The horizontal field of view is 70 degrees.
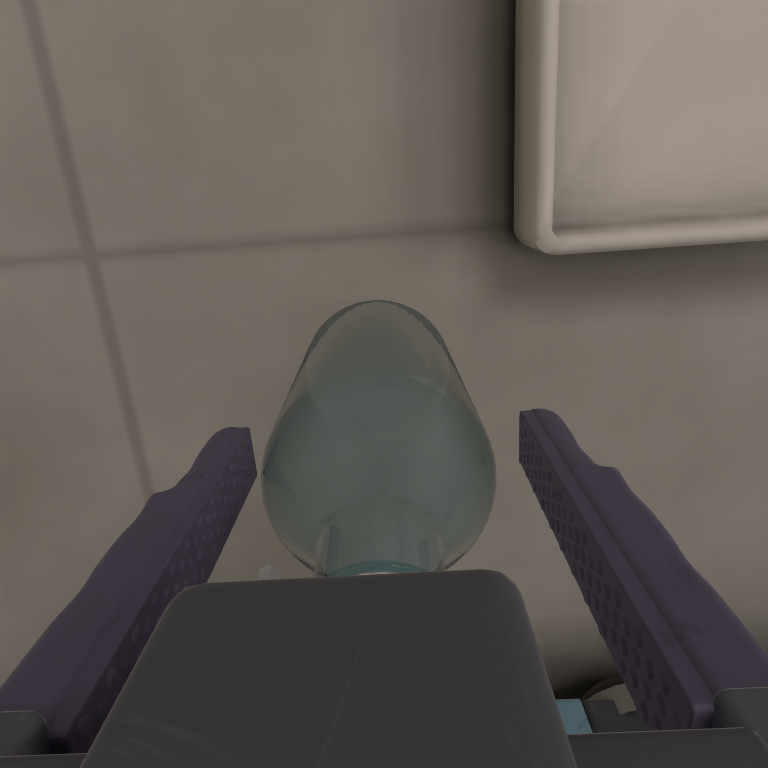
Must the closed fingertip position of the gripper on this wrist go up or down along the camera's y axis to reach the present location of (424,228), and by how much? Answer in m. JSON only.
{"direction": "up", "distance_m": 0.095}

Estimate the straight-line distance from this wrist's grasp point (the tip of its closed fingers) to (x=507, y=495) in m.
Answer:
0.174

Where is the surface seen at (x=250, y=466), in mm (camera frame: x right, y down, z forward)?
(-40, 24, 162)

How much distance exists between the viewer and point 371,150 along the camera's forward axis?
0.845ft

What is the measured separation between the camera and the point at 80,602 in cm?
9.6

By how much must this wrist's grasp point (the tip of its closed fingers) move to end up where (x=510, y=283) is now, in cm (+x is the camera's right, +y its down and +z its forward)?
(6.4, -6.9, 11.0)

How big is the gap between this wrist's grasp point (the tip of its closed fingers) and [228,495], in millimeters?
50

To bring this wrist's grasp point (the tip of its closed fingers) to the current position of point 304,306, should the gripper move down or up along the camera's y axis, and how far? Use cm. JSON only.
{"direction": "up", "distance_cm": 5.8}

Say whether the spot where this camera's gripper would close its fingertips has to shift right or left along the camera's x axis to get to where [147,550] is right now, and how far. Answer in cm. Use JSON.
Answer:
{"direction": "left", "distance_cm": 4.7}

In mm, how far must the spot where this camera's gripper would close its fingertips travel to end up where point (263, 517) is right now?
185

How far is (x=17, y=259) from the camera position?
0.907 feet

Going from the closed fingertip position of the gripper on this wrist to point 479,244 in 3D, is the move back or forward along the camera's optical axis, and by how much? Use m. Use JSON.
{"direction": "forward", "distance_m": 0.104}

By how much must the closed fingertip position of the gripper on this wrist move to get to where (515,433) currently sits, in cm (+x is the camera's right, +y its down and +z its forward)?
(7.3, 1.0, 13.8)

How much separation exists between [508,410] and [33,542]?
0.973 ft

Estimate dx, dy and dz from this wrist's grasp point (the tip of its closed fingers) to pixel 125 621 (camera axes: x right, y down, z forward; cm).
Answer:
(-4.3, 2.1, -7.7)

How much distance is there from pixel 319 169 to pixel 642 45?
0.494 feet

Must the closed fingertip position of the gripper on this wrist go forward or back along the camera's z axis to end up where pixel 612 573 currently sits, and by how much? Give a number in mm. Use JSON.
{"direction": "back", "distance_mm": 73}

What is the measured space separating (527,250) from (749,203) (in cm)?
10.3

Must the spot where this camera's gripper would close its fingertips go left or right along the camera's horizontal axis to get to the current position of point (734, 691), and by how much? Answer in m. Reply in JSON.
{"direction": "right", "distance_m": 0.044}

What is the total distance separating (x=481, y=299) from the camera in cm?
28.1
